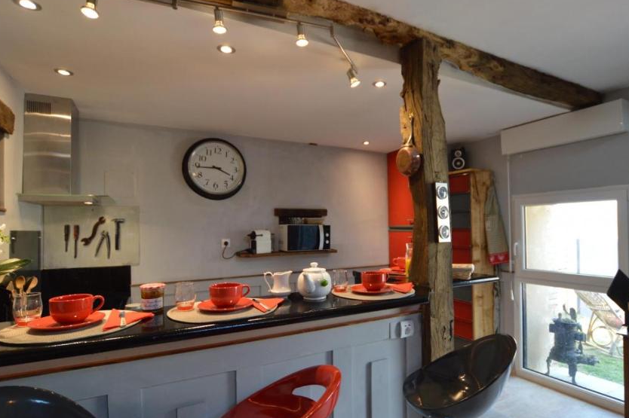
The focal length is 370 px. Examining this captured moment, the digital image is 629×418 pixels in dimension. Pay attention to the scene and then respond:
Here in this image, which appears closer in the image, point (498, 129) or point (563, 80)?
point (563, 80)

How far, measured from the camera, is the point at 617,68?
2418 mm

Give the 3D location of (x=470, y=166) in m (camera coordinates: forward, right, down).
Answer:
(4.06, 1.78, -0.48)

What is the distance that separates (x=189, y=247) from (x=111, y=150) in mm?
1101

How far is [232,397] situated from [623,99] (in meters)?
3.34

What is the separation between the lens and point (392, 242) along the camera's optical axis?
4.62 metres

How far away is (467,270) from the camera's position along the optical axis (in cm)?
215

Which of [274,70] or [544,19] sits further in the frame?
[274,70]

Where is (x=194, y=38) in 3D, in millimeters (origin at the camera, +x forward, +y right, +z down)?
(1957, -603, -866)

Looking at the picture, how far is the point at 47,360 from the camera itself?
3.91 ft

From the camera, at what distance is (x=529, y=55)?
2251mm

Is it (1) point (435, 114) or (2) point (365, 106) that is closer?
(1) point (435, 114)

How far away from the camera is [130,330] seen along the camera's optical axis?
1.31m

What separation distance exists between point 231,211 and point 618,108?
347 cm

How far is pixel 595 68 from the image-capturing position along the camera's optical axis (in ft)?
7.92

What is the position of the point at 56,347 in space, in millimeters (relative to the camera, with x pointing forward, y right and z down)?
(1157, -783, 426)

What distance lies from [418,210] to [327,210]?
239cm

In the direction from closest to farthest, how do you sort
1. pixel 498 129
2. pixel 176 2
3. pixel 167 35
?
pixel 176 2 → pixel 167 35 → pixel 498 129

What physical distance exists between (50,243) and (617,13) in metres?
4.16

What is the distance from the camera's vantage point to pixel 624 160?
8.94 ft

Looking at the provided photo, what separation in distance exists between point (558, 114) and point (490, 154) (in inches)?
31.1

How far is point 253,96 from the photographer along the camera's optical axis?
2.78m

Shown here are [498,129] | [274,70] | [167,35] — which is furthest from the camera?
[498,129]
